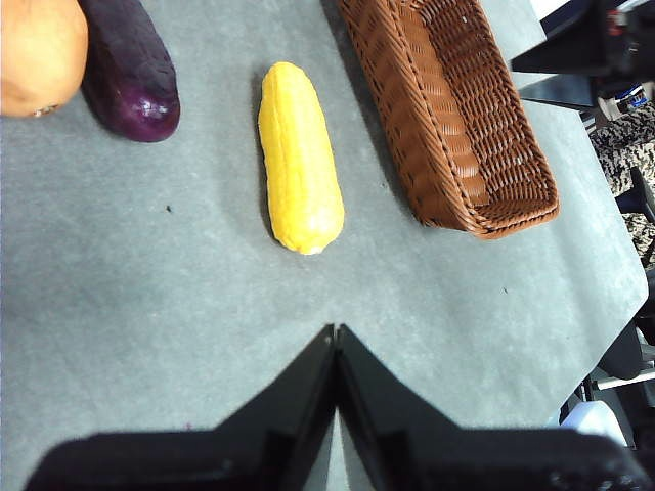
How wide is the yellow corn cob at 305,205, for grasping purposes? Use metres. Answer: 0.043 metres
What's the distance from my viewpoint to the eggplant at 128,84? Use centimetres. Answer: 22.1 centimetres
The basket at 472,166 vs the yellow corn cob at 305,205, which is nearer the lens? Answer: The yellow corn cob
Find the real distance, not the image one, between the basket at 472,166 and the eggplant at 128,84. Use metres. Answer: 0.360 metres
